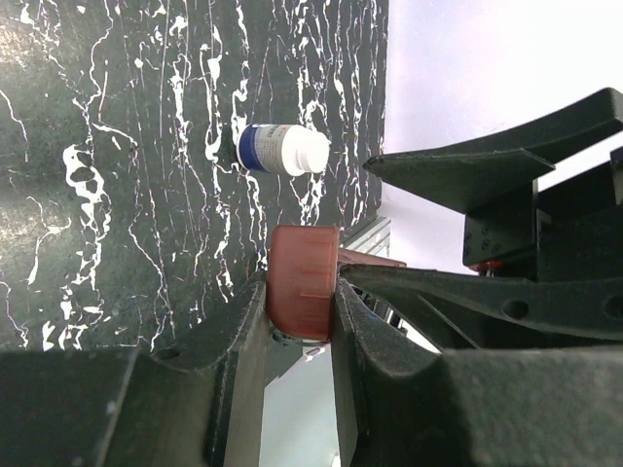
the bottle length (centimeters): 9.5
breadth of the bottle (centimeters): 4.7
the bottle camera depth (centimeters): 36.5
